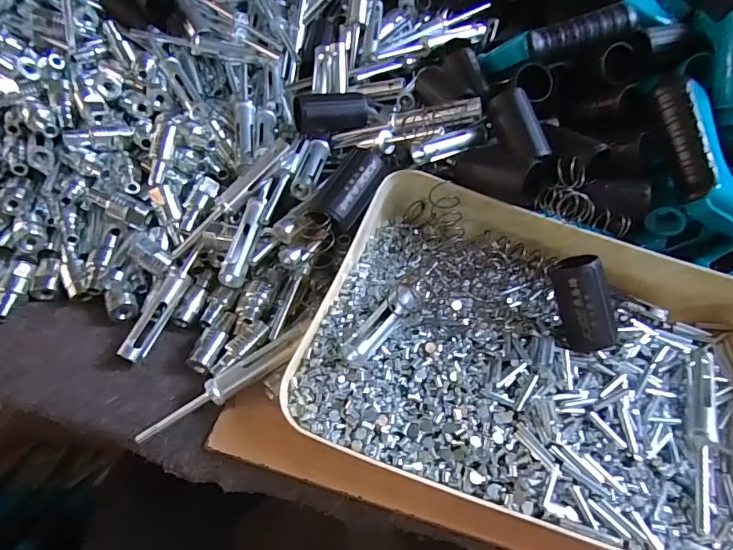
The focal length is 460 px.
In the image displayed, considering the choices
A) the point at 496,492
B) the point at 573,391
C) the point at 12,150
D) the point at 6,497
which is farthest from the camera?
the point at 6,497

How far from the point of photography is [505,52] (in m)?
0.408

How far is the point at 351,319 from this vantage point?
0.322 metres

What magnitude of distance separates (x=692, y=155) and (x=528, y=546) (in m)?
0.307

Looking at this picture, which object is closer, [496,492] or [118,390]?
[496,492]

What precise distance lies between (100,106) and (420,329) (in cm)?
34.0

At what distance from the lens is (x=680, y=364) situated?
1.137 ft

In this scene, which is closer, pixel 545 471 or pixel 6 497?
pixel 545 471

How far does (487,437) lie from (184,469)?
20.3 centimetres

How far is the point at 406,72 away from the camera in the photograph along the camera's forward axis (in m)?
0.469

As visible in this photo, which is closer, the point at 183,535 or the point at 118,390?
the point at 118,390

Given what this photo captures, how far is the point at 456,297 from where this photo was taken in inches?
13.89

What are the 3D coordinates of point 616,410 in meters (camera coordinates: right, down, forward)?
(0.163, 0.088, 0.296)

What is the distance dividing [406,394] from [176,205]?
0.252 m

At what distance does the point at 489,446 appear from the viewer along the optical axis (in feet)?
0.904

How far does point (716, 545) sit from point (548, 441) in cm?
11.0

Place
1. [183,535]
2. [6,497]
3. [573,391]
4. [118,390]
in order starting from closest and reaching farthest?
[573,391] → [118,390] → [183,535] → [6,497]

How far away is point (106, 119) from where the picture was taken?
40.5 cm

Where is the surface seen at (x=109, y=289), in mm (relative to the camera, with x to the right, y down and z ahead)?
(-203, 12, 360)

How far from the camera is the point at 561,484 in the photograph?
264mm

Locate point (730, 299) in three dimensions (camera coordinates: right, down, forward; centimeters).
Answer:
(28.6, 1.9, 35.8)

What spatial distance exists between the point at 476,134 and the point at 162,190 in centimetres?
26.9

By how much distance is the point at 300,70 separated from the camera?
48.3 cm
